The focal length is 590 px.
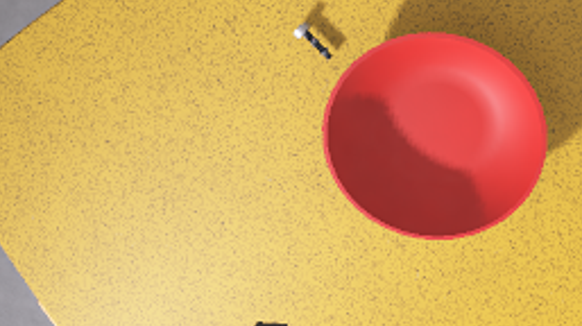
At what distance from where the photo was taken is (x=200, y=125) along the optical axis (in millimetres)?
410

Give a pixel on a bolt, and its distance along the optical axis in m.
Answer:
[309, 35], 0.351 m

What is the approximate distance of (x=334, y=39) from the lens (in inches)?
13.97

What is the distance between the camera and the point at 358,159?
0.368 m

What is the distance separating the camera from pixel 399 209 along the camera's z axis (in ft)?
1.211

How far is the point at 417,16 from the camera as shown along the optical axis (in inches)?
13.11

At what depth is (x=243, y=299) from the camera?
1.543ft

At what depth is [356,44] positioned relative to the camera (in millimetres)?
352

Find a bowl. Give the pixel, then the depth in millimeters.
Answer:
(433,136), 358 millimeters
